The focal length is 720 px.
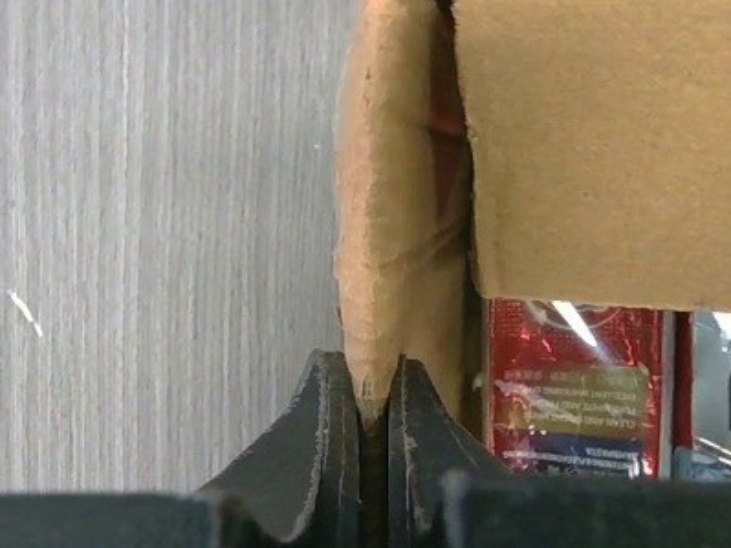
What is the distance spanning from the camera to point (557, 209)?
131 mm

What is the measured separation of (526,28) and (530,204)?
0.112 feet

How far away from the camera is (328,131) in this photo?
0.28 metres

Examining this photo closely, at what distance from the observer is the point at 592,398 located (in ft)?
0.75

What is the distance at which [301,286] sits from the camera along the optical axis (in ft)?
0.95

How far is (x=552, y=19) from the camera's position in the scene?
0.11 m

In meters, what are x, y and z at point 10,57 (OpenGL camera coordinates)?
(-0.146, 0.089, -0.298)

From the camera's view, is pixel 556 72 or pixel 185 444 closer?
pixel 556 72

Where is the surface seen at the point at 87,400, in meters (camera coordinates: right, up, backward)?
(-0.120, -0.055, -0.313)

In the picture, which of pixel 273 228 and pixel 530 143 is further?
pixel 273 228

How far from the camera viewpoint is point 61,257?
0.31 metres

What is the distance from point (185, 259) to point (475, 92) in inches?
8.00

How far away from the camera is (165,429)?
309mm

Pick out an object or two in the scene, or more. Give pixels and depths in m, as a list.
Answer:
- box [660,112]: 0.114 m
- red packet [578,383]: 0.228 m

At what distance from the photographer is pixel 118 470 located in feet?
1.03

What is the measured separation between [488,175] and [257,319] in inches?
7.22

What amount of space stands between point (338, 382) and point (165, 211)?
7.69 inches

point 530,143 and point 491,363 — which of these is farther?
point 491,363
